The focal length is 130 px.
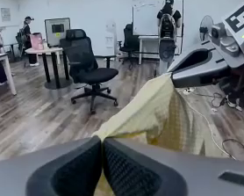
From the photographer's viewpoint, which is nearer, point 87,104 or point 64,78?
point 87,104

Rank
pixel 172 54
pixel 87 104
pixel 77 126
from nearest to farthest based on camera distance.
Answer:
1. pixel 77 126
2. pixel 87 104
3. pixel 172 54

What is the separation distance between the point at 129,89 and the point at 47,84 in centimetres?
157.0

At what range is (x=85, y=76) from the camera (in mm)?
1493

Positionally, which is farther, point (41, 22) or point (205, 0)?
point (41, 22)

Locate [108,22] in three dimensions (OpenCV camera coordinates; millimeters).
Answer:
(-356, -2239, 3504)

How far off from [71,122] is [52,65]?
2577mm

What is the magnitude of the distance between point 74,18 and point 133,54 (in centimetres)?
227.0

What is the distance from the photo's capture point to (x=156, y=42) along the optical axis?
3275mm

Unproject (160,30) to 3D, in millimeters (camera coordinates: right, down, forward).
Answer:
(759, -1248, 2286)

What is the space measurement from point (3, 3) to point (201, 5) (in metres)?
6.77

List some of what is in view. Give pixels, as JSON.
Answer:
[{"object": "yellow cloth", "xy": [174, 122]}]

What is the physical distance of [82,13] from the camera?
3510 millimetres

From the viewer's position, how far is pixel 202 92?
7.141 ft

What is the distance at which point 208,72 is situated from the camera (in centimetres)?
19.0

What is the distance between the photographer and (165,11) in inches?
85.46

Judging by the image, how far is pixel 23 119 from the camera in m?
1.39

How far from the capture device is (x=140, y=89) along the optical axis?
2.29m
